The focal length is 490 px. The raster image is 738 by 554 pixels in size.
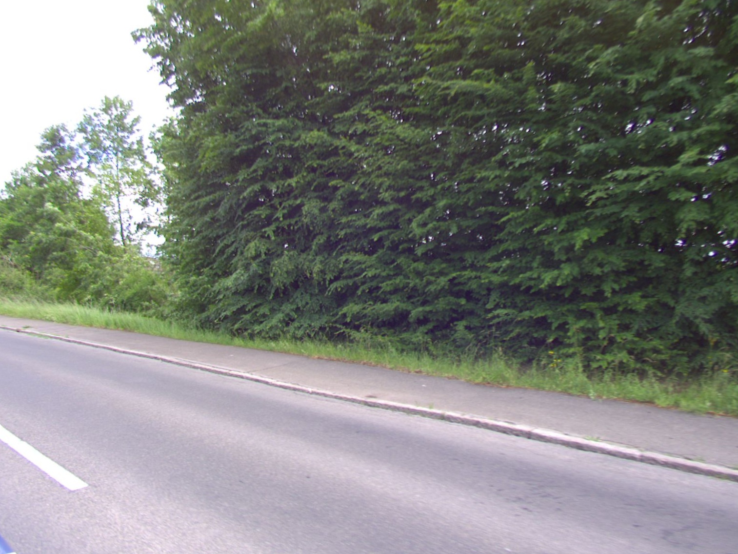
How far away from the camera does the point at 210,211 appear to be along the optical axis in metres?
15.4

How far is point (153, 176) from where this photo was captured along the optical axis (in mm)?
27601

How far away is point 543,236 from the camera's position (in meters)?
8.92

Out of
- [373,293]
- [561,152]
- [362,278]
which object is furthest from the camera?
[373,293]

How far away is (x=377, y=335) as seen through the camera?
1141 centimetres

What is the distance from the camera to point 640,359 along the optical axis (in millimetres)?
7806

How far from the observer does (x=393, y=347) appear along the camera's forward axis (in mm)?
10391

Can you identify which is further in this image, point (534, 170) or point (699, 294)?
point (534, 170)

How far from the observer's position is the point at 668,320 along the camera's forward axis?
7.81 metres

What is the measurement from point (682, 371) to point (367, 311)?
549cm

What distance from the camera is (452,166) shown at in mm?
9773

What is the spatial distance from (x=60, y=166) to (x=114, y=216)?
374 cm

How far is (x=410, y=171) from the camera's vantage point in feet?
33.2

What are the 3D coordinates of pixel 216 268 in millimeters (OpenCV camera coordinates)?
(-4497, -247, 14155)

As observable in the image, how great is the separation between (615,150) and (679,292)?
2487mm

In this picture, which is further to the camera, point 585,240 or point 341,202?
point 341,202

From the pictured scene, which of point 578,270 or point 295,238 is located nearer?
point 578,270

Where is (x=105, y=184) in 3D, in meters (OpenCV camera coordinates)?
(-14.85, -5.06, 26.80)

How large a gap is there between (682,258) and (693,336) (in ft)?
4.12

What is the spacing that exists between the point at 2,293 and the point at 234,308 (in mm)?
26302

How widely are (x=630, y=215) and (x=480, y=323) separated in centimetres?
330

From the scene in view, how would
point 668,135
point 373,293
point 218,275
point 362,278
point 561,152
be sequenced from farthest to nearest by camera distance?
point 218,275, point 373,293, point 362,278, point 561,152, point 668,135

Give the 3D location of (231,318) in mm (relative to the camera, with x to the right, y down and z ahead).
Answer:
(-3914, 1158, 13772)
